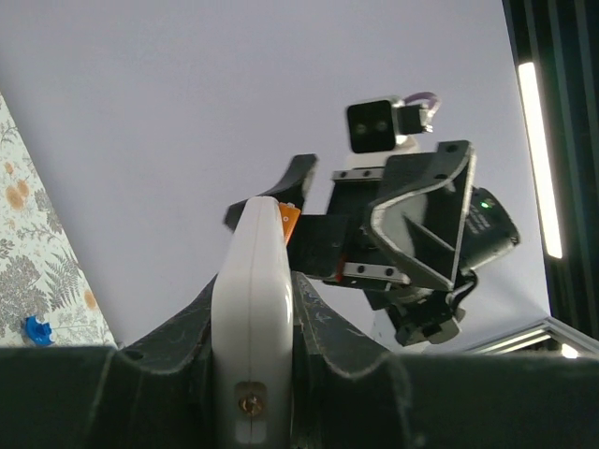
camera range to the spot at (355,314) (mm): 903
the spot at (81,191) z distance from camera (mm): 752
depth to the spot at (211,253) (mm): 822
the spot at (427,144) distance to camera (mm): 843
depth of the spot at (218,91) (mm): 764
